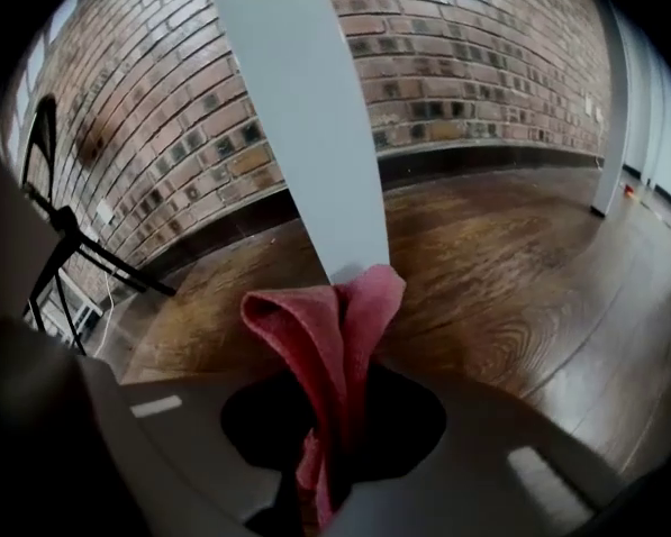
the surface at (375,178) depth from viewpoint: 3.8 in
measured depth of the surface at (281,115): 2.7 in
camera range to the surface at (410,336): 6.5 in
distance camera to the surface at (401,172): 16.4 in
deeper object, the surface at (433,358) vs the surface at (369,181): The surface at (433,358)
distance from camera to the surface at (422,342): 6.1 in
